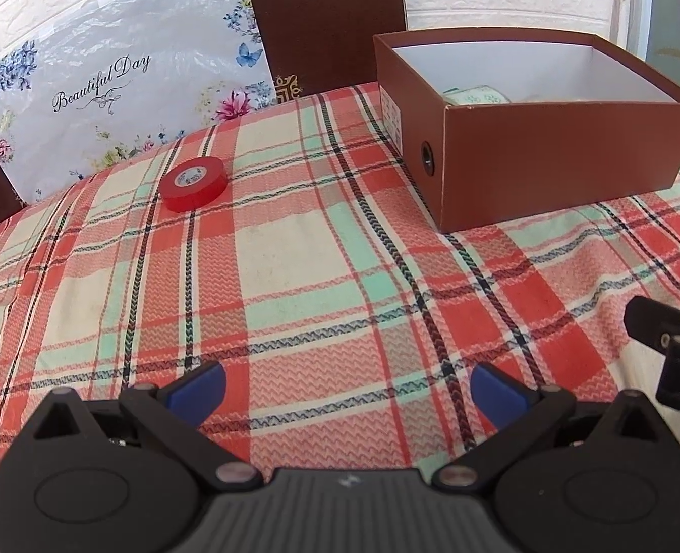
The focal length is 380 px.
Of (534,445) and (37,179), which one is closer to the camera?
(534,445)

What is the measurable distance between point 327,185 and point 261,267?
101mm

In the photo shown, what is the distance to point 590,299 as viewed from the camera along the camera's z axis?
192 mm

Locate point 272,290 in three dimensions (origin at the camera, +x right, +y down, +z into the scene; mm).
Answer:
(-44, 9, 242)

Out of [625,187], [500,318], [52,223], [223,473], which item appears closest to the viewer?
[223,473]

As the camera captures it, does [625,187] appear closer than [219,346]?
No

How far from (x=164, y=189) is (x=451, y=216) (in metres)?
0.26

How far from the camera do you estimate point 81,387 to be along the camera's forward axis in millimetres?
206

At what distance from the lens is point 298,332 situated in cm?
21.6

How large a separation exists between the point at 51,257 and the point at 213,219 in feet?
0.68

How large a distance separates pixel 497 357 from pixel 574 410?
0.348 feet

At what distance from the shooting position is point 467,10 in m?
0.44

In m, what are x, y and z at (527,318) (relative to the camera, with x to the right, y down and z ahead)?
(0.107, 0.024, 0.196)

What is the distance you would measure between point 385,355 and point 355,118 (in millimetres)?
287

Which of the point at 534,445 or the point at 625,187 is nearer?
the point at 534,445

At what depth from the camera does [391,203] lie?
0.928 ft

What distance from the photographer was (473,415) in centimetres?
16.5

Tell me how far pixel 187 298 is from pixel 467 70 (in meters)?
0.33

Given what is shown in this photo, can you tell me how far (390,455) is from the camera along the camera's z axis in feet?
0.52

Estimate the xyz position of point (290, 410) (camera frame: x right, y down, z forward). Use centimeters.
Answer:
(-2.5, 6.8, 18.3)

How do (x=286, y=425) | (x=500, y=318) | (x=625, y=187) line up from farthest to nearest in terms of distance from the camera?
(x=625, y=187) > (x=500, y=318) > (x=286, y=425)

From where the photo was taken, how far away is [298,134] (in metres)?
0.39

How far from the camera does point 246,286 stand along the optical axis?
0.25 meters
